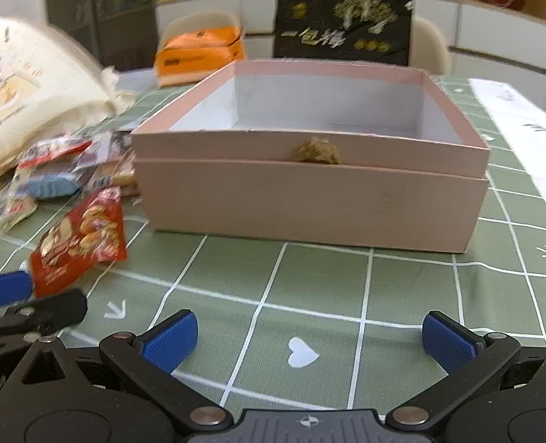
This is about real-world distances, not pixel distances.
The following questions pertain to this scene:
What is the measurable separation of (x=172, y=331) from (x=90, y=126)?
0.411m

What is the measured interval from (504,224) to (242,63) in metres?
0.281

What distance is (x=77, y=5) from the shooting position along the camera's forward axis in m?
1.354

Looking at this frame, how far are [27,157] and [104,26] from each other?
1635 millimetres

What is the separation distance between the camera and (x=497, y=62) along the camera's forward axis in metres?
0.982

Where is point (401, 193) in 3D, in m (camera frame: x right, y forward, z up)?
(0.065, 0.168, 0.015)

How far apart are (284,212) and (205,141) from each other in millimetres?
59

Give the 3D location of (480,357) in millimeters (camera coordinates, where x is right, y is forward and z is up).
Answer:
(50, 69, -34)

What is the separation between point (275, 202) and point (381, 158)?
0.061 metres

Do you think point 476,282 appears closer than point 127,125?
Yes

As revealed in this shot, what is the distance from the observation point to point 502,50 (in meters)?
0.953

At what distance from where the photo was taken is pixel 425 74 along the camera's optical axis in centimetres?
28.2

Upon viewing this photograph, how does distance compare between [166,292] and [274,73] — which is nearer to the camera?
[166,292]

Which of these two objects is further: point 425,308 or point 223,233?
point 223,233

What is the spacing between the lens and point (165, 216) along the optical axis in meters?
0.210

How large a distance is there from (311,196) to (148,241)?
109 mm

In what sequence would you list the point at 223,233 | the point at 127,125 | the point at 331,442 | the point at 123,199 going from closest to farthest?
the point at 331,442, the point at 223,233, the point at 123,199, the point at 127,125

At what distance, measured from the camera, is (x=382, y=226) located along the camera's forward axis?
7.18 inches

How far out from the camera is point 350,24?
48.3 centimetres

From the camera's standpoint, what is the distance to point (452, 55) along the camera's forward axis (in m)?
1.037

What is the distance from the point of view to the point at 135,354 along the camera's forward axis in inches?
2.99

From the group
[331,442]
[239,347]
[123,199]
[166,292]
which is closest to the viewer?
[331,442]

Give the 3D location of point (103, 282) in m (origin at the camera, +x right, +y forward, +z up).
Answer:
(-0.101, 0.185, -0.035)
